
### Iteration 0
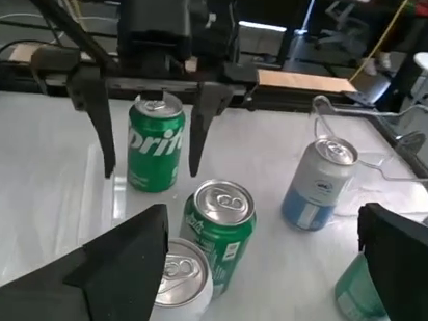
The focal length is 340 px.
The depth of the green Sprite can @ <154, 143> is 1.3 feet.
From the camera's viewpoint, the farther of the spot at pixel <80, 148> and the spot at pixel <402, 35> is the spot at pixel <402, 35>.
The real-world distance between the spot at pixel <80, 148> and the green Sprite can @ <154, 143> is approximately 0.5 feet.
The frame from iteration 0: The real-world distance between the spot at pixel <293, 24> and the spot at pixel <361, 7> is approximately 2.1 feet.

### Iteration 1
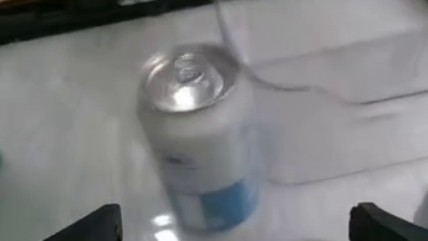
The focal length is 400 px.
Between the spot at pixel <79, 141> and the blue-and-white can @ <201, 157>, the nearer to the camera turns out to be the blue-and-white can @ <201, 157>.
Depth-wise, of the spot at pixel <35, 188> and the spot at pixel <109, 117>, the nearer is the spot at pixel <35, 188>.
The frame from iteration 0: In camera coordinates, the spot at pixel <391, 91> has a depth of 8.5 feet.

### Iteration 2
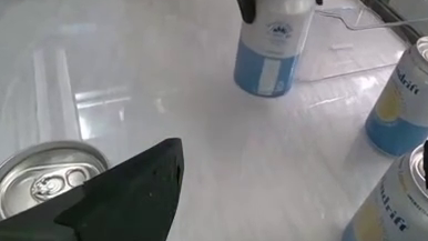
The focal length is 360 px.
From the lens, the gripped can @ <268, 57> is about 1.1 feet away.
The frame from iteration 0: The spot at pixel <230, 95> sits 1.0 feet from the camera.
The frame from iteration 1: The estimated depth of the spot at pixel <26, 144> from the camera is 1.2 feet.
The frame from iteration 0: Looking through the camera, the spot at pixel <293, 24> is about 8.4 feet away.
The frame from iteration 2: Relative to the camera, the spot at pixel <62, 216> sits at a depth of 0.2 feet.
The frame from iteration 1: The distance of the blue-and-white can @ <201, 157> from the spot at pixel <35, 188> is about 0.6 feet.
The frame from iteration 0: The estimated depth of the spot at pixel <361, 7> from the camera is 8.7 feet.
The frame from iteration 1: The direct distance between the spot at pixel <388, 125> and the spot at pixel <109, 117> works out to 0.8 feet.
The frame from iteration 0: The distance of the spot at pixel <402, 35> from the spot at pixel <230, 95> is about 9.5 feet.
